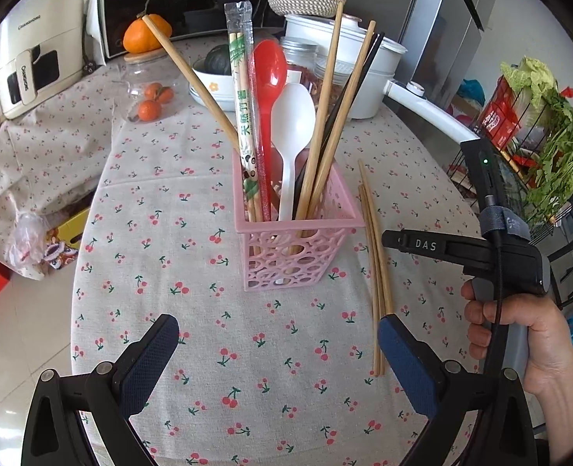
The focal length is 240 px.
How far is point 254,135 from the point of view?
0.150 metres

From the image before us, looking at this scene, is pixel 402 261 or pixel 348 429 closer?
pixel 348 429

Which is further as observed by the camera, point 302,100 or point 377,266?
point 377,266

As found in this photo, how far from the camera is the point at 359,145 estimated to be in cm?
37.9

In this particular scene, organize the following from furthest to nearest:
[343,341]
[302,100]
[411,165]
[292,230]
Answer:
1. [411,165]
2. [343,341]
3. [302,100]
4. [292,230]

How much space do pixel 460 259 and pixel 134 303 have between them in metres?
0.268

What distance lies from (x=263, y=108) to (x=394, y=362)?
0.544 ft

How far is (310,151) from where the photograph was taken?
0.544ft

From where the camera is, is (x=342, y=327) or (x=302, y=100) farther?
(x=342, y=327)

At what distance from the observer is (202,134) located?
0.327m

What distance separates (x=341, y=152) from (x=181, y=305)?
309 mm

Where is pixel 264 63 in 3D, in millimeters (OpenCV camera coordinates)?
(-13, -113, 129)

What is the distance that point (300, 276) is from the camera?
0.202 m

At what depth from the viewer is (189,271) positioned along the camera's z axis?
0.689ft

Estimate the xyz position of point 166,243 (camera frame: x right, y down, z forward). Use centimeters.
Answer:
(-12.2, 0.9, 22.2)

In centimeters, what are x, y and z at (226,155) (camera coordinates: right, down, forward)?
(-8.0, -10.6, 30.7)

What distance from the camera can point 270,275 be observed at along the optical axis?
19.0cm

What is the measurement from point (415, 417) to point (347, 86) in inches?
11.60

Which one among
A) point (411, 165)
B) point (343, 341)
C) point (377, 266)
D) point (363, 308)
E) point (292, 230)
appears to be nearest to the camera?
point (292, 230)

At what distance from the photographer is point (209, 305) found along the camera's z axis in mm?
195

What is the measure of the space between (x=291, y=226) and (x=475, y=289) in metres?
0.150

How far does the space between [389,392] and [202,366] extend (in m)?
0.169

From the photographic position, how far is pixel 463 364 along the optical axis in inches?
7.26
